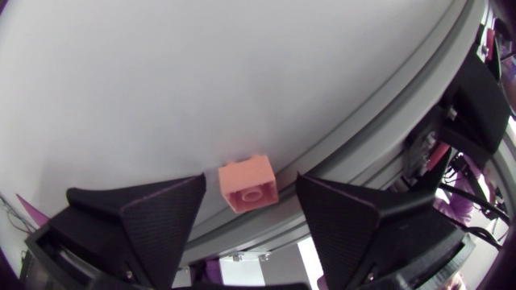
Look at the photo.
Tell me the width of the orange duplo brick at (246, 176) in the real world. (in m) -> It measures about 0.031m.
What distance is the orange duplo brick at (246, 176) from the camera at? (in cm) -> 10.2cm from the camera.
